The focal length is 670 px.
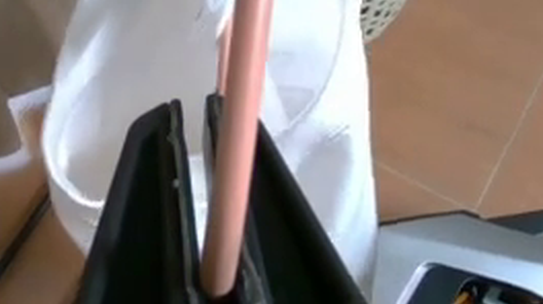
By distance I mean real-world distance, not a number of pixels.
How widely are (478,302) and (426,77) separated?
0.51m

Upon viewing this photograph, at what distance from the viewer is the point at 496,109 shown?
1313mm

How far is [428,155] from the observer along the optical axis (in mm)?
1275

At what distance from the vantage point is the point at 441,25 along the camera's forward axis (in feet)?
4.55

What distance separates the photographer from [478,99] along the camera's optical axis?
1322mm

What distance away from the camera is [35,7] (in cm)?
107.0

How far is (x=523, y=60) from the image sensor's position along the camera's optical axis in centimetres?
135.6

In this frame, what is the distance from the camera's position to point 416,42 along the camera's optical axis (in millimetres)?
1373

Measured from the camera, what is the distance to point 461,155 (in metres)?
1.28

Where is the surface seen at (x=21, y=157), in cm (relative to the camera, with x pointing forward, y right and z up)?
(126.3, -49.3, -1.0)

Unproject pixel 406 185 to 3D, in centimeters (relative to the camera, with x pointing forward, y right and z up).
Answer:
(125.1, 22.9, -6.0)

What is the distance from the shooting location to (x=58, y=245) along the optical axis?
1.20m

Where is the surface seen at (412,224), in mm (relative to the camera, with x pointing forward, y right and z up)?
(973, 187, -100)
